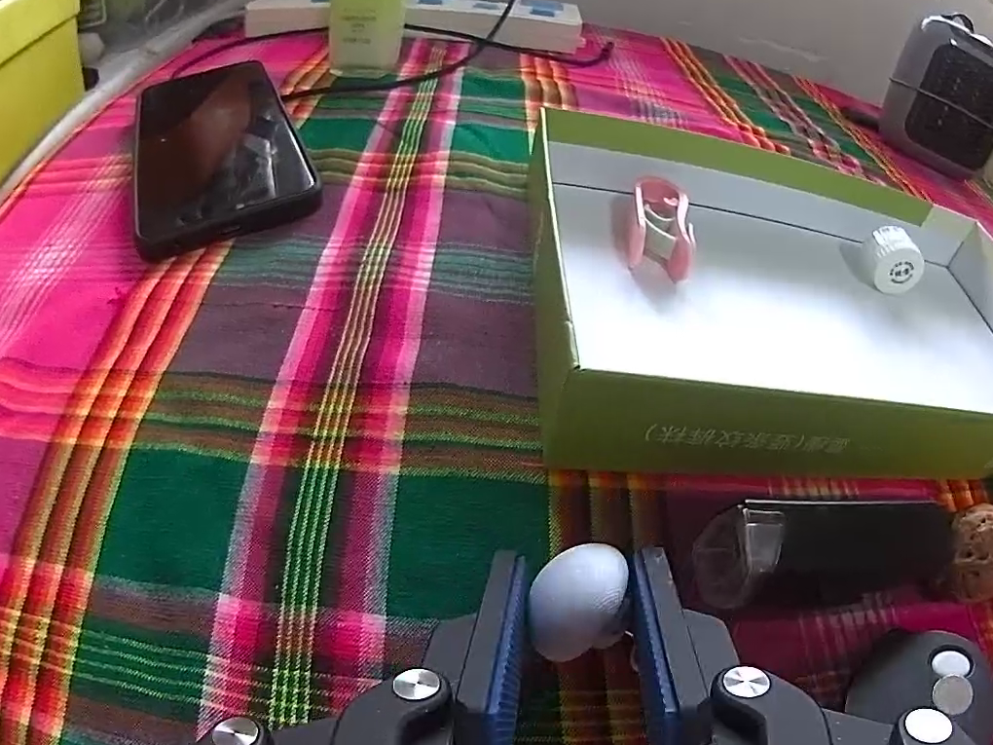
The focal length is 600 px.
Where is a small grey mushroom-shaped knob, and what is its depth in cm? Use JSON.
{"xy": [579, 600], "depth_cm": 11.1}
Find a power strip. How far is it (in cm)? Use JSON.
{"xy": [468, 15], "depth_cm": 35.0}
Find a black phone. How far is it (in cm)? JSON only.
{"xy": [216, 153], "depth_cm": 20.1}
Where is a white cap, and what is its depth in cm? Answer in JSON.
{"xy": [891, 257], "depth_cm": 23.2}
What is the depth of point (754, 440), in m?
0.148
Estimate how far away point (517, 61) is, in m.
0.345
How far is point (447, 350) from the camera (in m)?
0.170
